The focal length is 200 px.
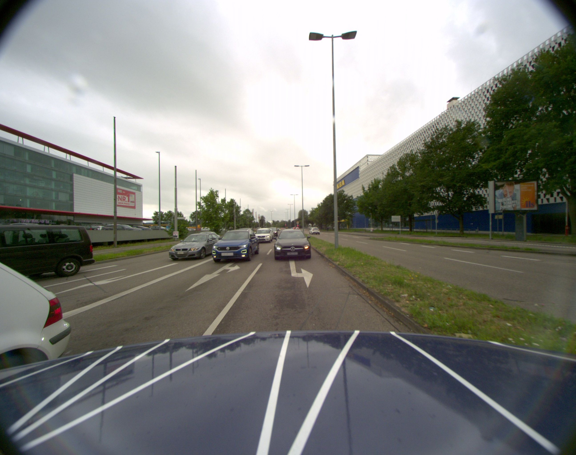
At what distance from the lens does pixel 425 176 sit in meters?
31.4

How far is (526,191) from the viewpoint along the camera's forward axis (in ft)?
57.3

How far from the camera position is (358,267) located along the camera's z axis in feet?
23.3

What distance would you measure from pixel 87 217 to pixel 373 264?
104 m

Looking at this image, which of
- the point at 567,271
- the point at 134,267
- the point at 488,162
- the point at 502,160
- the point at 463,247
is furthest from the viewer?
the point at 488,162

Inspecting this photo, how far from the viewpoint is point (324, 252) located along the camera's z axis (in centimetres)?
1153

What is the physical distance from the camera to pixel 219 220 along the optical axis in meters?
44.4

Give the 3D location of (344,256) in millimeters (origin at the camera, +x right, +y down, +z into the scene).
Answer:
(2541, 1245, 9285)

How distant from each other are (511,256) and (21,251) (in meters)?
20.7

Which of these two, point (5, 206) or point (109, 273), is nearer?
point (109, 273)

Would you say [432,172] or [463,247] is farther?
[432,172]

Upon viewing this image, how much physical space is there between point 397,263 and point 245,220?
67711 millimetres

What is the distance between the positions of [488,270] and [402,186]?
35.0m

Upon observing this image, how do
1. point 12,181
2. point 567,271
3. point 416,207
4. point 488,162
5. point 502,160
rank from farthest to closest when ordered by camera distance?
point 12,181 > point 416,207 > point 488,162 > point 502,160 > point 567,271

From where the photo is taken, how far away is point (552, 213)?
33.7 metres

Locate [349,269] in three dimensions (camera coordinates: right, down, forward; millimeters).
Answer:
(1987, 1307, 6702)

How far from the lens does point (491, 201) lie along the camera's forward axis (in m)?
17.8

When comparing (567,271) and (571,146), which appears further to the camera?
(571,146)

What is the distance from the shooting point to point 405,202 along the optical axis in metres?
41.3

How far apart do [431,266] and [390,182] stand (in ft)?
129

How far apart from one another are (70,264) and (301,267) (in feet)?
28.9

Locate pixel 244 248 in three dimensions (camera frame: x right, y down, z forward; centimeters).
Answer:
(-210, 88, 954)

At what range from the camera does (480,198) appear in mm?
33158
